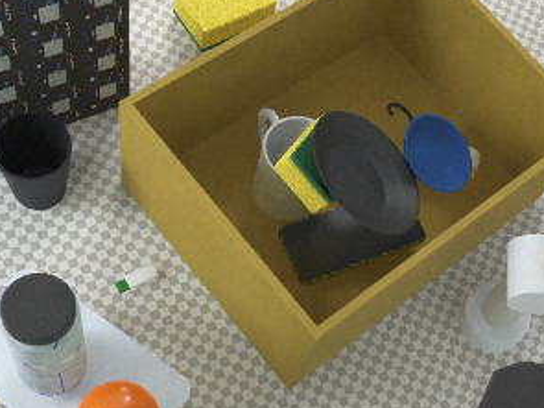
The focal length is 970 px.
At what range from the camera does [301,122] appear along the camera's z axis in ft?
3.482

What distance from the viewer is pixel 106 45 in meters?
1.029

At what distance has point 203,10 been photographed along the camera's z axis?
3.855 ft

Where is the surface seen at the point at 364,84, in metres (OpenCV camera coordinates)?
(0.115, -0.148, 1.203)

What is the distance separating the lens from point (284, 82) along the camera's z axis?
1.159 m

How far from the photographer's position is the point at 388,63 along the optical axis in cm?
122.2

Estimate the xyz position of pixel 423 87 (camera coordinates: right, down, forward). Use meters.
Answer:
(0.190, -0.146, 1.213)

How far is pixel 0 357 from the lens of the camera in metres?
0.877

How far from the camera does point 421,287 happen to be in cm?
107.9

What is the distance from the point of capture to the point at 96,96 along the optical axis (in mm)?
1105

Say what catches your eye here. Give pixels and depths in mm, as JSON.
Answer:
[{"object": "cup", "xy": [34, 156], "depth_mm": 1078}, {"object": "jar", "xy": [45, 333], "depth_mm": 736}, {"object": "box", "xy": [13, 6], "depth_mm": 911}, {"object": "plate", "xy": [366, 172], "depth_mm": 996}]
